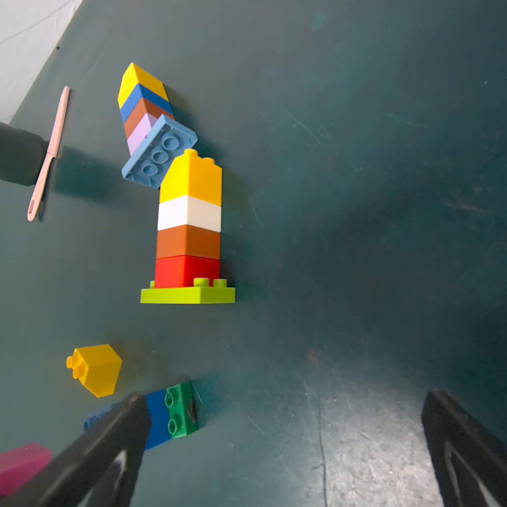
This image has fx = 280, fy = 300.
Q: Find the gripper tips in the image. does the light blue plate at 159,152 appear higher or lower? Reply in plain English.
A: In the image, the light blue plate at 159,152 appears higher than the gripper tips.
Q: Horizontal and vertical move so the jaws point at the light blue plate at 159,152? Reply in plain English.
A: Needs 11 centimeters to the left and 5 centimeters up to point at the light blue plate at 159,152.
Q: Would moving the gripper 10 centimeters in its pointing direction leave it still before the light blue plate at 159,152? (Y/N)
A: Y
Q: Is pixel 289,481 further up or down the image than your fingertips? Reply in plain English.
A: In the image, pixel 289,481 appears further down.
